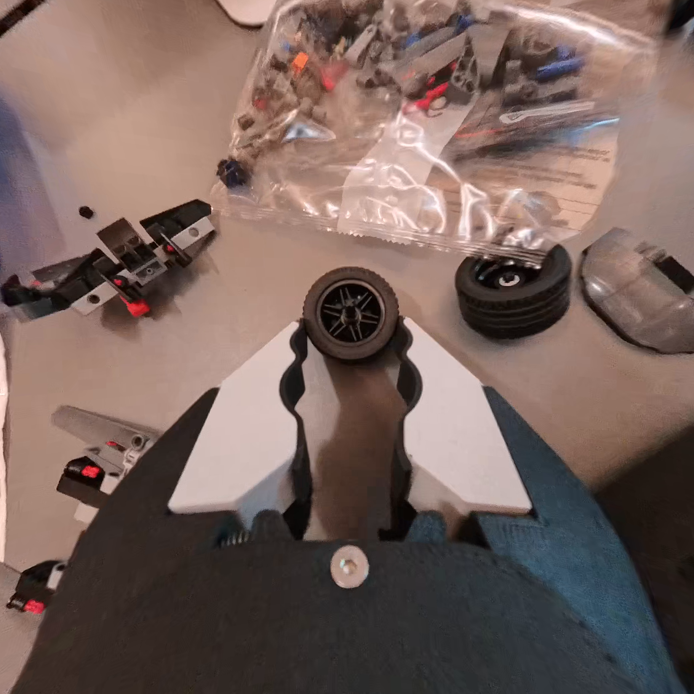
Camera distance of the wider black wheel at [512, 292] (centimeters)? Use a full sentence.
The camera is separated from the wider black wheel at [512, 292] by 11.7 cm.
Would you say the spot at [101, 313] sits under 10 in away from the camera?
Yes
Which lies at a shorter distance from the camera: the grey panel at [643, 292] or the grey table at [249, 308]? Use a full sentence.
Comparing the grey panel at [643, 292] with the grey table at [249, 308], the nearer to the camera is the grey panel.
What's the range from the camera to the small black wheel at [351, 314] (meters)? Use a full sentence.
The range from the camera to the small black wheel at [351, 314] is 0.139 m.
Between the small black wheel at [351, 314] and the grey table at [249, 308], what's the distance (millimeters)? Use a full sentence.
Measured point to point, the small black wheel at [351, 314] and the grey table at [249, 308] are 70 mm apart.
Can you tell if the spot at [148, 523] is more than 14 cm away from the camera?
No
